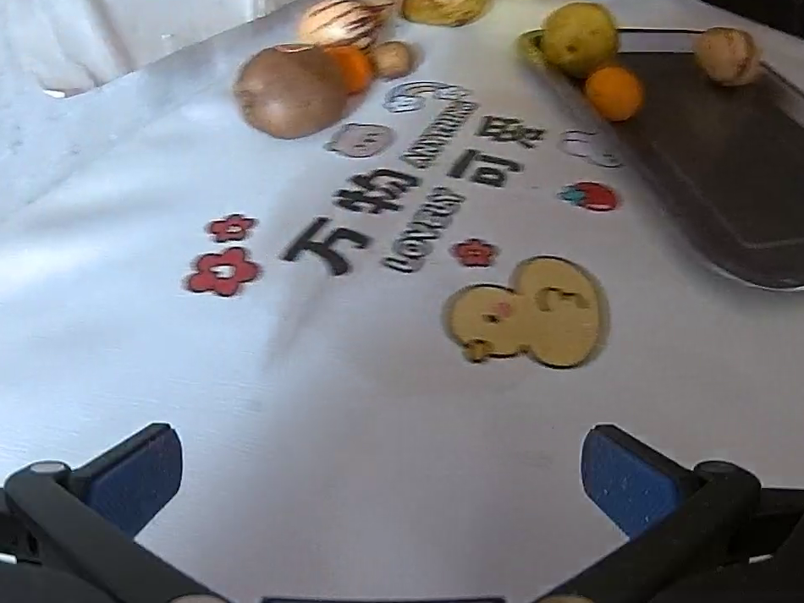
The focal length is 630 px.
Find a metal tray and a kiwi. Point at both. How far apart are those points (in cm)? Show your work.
Metal tray: pixel (763, 182), depth ≈ 31.6 cm
Kiwi: pixel (289, 90), depth ≈ 31.3 cm
Gap in the image plane ≈ 27.5 cm
Depth gap = 31.6 - 31.3 = 0.3 cm
Straight-line distance = sqrt(gap in the image plane^2 + depth gap^2) = sqrt(27.5^2 + 0.3^2) = 27.5 cm
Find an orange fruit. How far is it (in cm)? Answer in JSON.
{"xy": [613, 90], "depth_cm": 34.7}
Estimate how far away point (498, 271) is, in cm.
25.9
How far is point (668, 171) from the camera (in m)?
0.322
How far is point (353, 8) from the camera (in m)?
0.395
